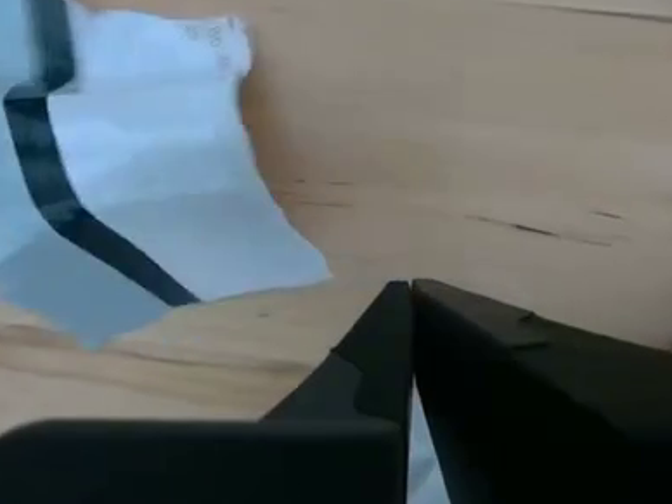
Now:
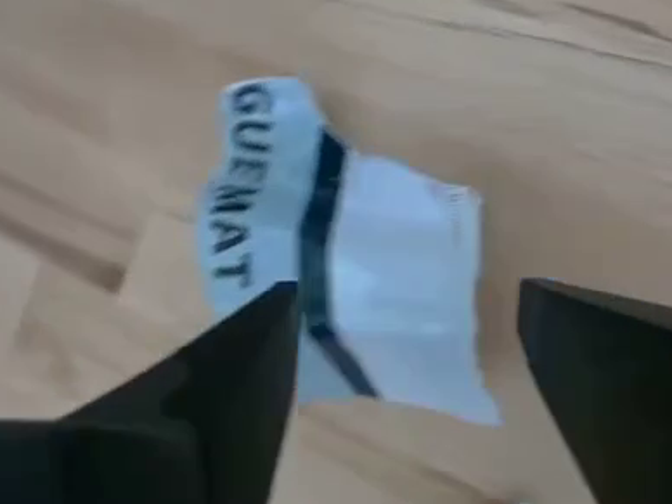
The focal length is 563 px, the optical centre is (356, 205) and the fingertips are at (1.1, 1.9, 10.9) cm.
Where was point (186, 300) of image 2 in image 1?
out of view
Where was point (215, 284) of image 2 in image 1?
out of view
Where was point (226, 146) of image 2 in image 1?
out of view
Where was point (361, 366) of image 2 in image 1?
[142, 254]
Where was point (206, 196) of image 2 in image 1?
out of view
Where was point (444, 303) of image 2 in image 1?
[209, 149]
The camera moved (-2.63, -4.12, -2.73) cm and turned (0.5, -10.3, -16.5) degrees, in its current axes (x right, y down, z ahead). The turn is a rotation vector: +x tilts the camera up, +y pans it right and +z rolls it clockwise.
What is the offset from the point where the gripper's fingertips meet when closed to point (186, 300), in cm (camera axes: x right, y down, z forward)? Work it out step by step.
Match in image 1: out of view, so can't triangulate
Depth ≈ 17.6 cm
Right of the camera = (x - centre x) · depth / focal length = (186 - 356) · 17.6 / 563 = -5.3 cm
Down from the camera = (y - centre y) · depth / focal length = (300 - 205) · 17.6 / 563 = 3.0 cm
From the fingertips = (right, down, depth) - fingertips = (-5.3, 3.0, 17.6) - (1.1, 1.9, 10.9) = (-6.4, 1.1, 6.7) cm
Between the fingers? no
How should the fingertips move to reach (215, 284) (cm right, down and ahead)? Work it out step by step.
Match in image 1: out of view, so can't triangulate
Depth ≈ 15.7 cm
Right of the camera = (x - centre x) · depth / focal length = (215 - 356) · 15.7 / 563 = -3.9 cm
Down from the camera = (y - centre y) · depth / focal length = (284 - 205) · 15.7 / 563 = 2.2 cm
From the fingertips = (right, down, depth) - fingertips = (-3.9, 2.2, 15.7) - (1.1, 1.9, 10.9) = (-5.0, 0.3, 4.8) cm
Between the fingers? no
